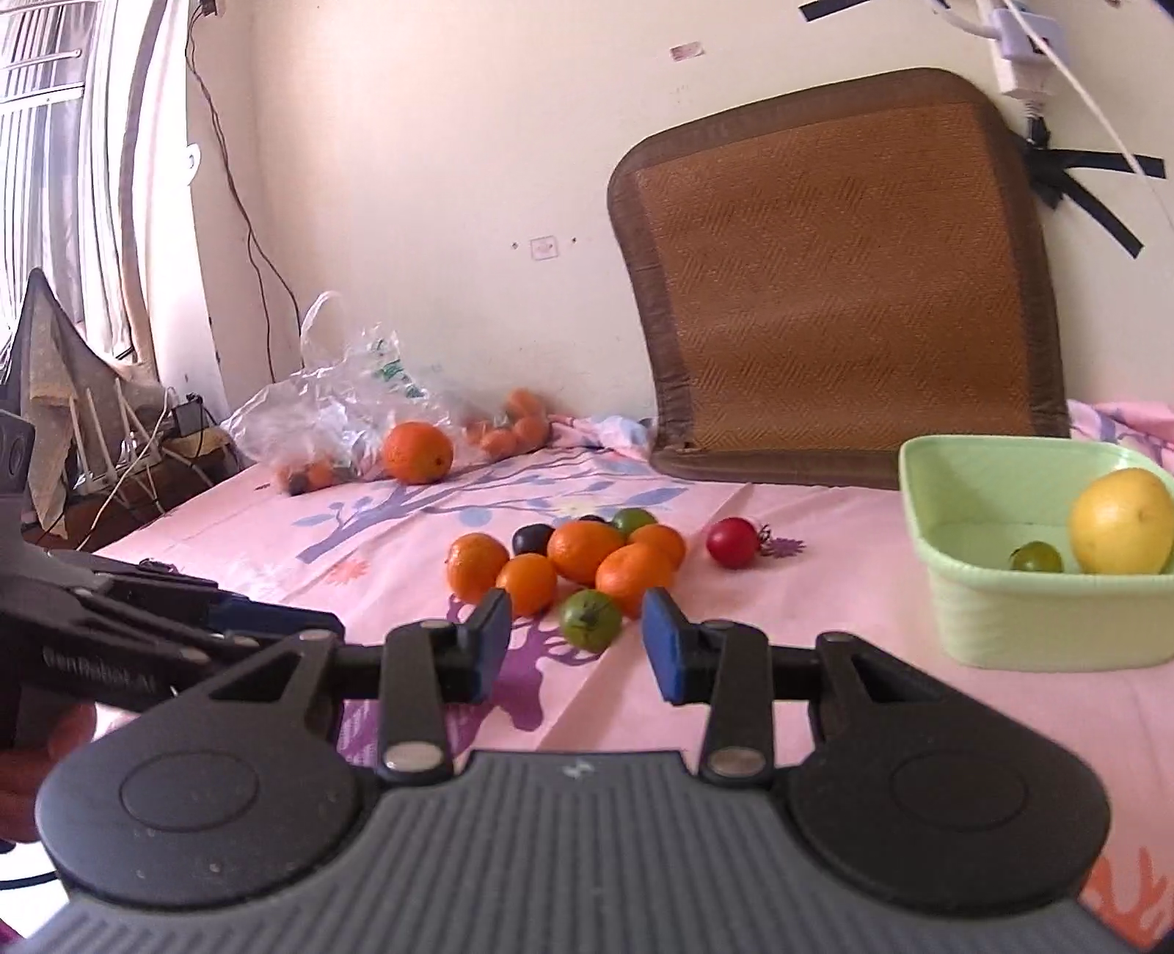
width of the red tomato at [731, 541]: 2.9 cm
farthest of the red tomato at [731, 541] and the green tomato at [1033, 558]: The red tomato
